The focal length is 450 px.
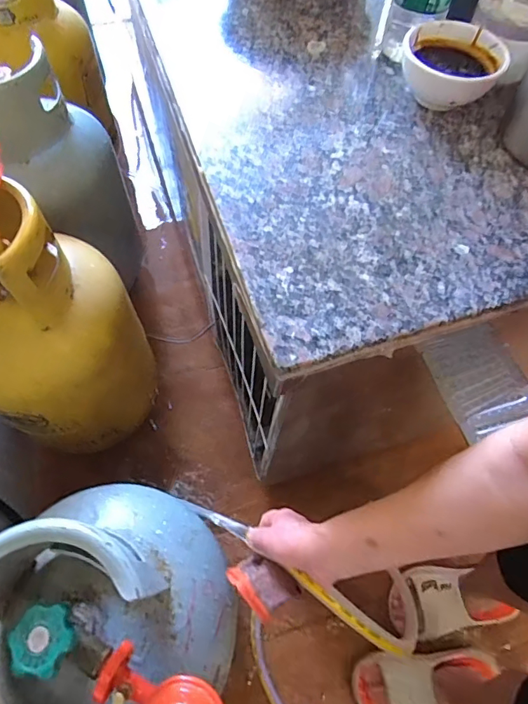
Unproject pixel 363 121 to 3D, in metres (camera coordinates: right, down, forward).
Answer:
(0.113, -0.270, 0.500)

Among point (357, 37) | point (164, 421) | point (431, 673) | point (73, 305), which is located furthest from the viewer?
point (164, 421)

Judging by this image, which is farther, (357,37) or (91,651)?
(357,37)

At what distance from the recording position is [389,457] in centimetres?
117.5

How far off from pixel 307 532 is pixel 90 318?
445 mm

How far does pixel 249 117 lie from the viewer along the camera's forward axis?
1.640 feet

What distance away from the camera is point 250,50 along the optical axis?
0.549 meters

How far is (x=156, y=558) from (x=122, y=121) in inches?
70.82

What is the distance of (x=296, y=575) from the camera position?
0.516 metres

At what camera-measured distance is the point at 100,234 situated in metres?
1.376

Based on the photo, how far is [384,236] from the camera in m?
0.433

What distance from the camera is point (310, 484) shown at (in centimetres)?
112.3

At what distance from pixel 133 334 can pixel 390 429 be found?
2.290 feet

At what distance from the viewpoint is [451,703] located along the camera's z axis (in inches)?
35.22

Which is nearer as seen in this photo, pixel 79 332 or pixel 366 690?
pixel 79 332

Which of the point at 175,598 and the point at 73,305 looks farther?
the point at 73,305

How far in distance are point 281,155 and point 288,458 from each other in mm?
818

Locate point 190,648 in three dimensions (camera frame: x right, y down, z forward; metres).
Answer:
(-0.083, 0.319, 0.540)

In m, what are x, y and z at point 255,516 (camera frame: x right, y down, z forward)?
(-0.024, 0.364, 1.094)

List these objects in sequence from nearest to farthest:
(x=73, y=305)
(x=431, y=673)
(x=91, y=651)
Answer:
(x=91, y=651)
(x=73, y=305)
(x=431, y=673)

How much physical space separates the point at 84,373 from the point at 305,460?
2.045 ft

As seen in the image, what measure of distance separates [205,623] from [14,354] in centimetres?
43.9

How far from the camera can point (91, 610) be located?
0.520 m
